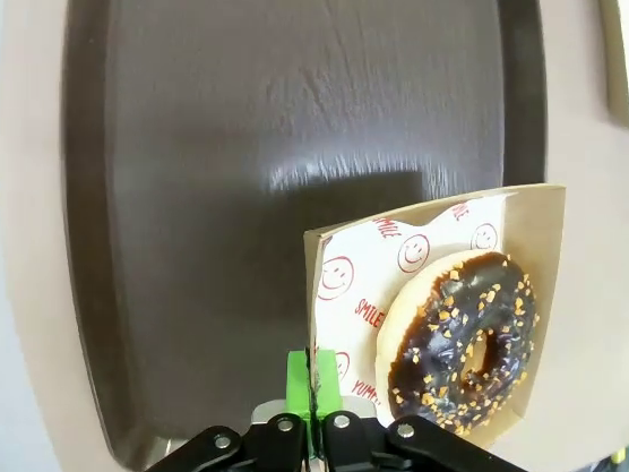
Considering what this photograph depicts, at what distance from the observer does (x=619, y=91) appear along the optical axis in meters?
0.248

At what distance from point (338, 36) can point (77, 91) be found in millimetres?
156

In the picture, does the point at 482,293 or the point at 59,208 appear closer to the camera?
the point at 482,293

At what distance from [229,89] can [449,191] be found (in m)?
0.149

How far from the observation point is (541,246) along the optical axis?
0.170 metres

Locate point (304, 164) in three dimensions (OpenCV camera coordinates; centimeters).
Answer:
(-0.6, -4.2, 23.6)

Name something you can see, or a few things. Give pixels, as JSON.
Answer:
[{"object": "chocolate donut", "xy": [466, 340]}, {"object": "paper-lined cardboard box", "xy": [364, 280]}]

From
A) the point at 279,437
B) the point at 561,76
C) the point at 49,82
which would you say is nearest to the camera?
the point at 279,437

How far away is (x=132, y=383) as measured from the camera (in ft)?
0.808

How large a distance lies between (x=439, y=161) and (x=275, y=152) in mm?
102

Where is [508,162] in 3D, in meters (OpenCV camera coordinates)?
(0.130, -0.050, 0.251)

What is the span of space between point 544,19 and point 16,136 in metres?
0.378

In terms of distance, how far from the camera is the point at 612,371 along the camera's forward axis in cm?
31.0

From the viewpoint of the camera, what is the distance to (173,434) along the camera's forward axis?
25.6 cm

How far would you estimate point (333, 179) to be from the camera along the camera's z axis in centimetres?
24.0

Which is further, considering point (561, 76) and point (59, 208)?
point (561, 76)

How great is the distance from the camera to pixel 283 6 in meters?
0.217

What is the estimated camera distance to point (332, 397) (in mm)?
114
